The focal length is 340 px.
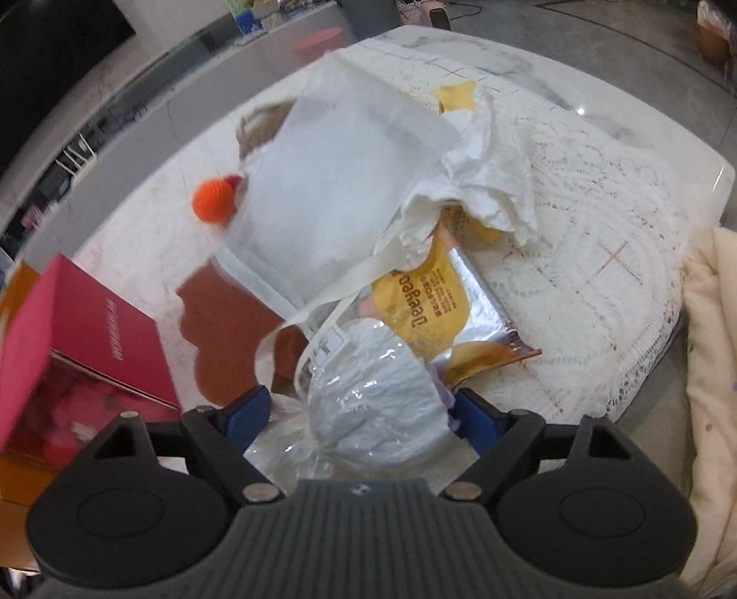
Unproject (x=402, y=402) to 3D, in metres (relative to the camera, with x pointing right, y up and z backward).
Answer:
(0.013, -0.030, -0.109)

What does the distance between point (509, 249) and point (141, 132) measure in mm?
1655

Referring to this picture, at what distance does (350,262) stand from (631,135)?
29.8cm

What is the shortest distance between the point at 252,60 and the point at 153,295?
148.8cm

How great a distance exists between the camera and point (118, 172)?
1226mm

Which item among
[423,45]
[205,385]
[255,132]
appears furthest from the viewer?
[423,45]

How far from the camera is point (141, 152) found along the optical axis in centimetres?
123.8

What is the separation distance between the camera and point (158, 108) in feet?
3.757

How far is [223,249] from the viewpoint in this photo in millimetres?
186

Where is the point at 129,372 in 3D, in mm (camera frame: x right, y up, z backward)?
(-158, -42, -192)

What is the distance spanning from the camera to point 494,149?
190mm

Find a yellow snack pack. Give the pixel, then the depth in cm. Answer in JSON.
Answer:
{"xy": [429, 304], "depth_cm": 17.8}

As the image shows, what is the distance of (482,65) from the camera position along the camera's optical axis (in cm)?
33.1

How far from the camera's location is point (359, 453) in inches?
4.26

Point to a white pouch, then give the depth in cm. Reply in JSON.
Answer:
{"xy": [332, 184], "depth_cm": 19.6}

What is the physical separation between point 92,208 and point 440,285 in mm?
1800

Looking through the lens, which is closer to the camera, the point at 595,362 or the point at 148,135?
the point at 595,362

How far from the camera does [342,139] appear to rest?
182mm

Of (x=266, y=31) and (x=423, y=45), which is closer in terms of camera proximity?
(x=423, y=45)
